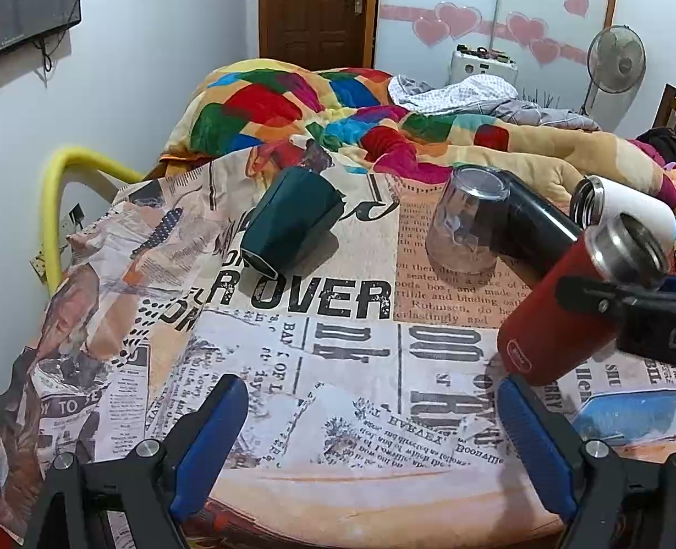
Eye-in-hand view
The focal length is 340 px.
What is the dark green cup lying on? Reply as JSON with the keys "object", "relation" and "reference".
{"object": "dark green cup", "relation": "on", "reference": "newspaper-print cloth"}
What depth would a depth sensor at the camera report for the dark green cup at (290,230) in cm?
It's roughly 28.3 centimetres from the lens.
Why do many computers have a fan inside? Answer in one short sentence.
The fan moves air to carry heat away so the parts don't overheat.
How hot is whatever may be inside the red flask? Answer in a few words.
Can't tell from a photo.
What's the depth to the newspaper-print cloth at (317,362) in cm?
It's 25.0 centimetres away.
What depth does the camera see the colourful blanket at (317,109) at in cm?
That's 80.0 centimetres.
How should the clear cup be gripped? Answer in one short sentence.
Grip it gently around the sides, because it could crack or slip if squeezed too hard.
